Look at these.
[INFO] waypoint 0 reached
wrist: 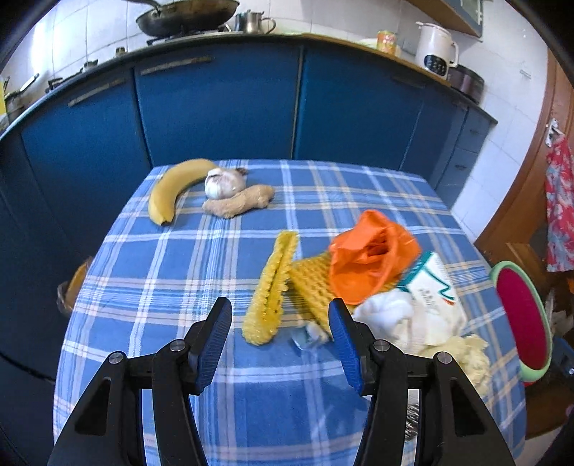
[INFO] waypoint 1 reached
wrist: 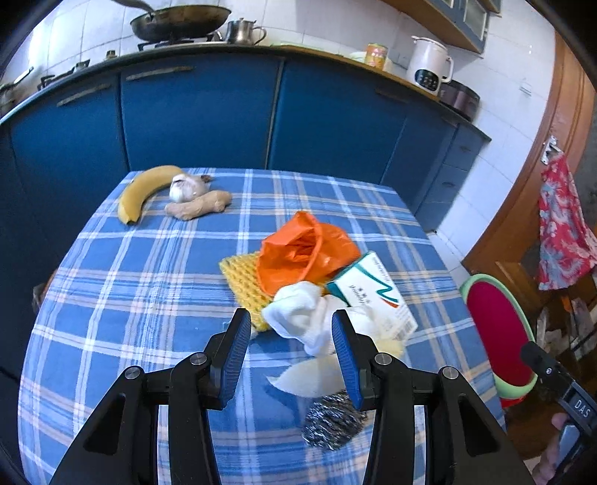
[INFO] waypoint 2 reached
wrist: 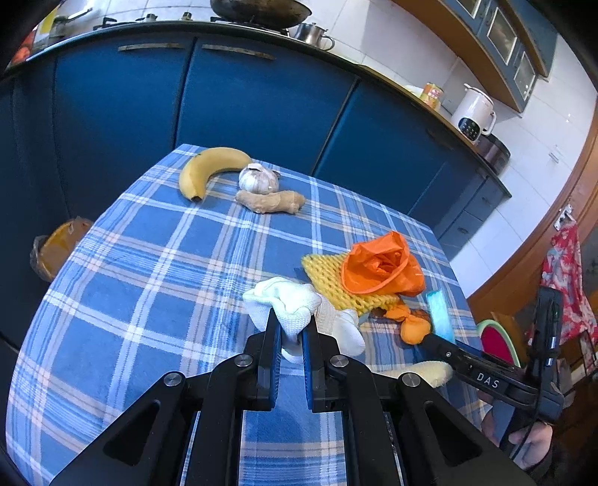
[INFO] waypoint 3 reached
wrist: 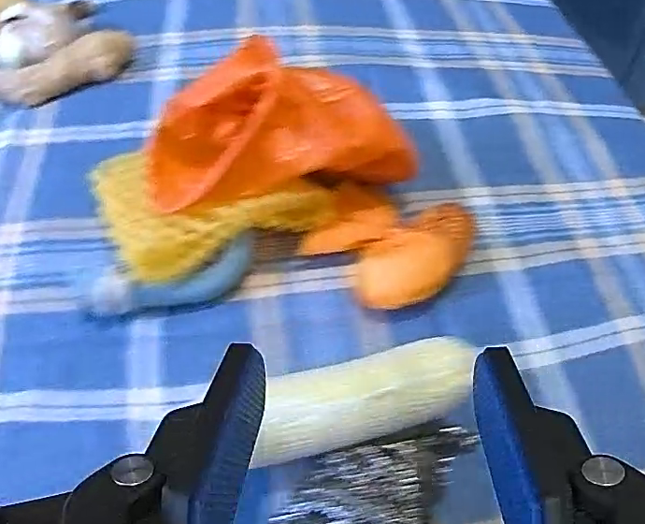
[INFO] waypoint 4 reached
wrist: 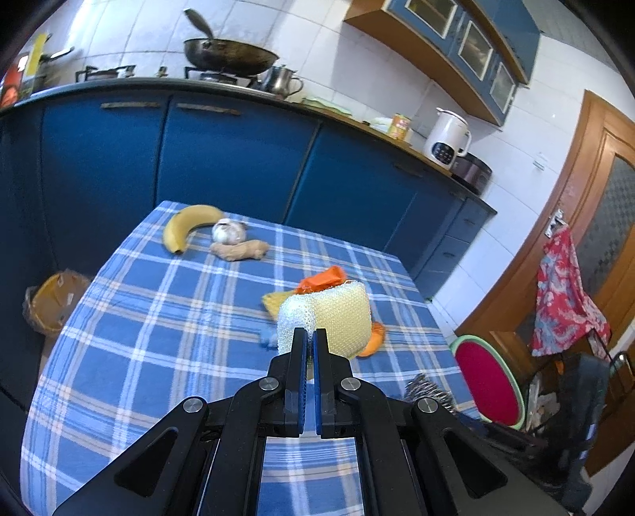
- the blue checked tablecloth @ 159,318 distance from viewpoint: 0.23 m
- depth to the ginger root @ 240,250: 0.35 m
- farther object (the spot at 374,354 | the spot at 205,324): the spot at 374,354
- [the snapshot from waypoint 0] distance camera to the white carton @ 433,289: 0.15 m
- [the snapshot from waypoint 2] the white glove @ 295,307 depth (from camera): 0.11 m
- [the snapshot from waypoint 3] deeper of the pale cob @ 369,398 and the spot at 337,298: the spot at 337,298
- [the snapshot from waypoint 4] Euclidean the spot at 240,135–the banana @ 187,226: 0.30 m
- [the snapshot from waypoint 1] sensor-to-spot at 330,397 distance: 0.13 m
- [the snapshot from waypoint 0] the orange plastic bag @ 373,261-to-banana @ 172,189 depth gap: 0.10 m
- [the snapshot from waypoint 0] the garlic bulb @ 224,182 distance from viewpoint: 0.27 m
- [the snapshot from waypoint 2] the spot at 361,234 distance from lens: 0.32 m
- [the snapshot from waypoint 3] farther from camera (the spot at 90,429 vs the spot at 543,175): the spot at 543,175
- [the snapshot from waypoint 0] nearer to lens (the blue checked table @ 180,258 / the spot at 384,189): the blue checked table @ 180,258
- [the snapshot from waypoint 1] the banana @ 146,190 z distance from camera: 0.28 m
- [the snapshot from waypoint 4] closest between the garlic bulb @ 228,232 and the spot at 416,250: the garlic bulb @ 228,232
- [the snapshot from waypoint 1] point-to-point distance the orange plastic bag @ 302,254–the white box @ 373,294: 0.07 m
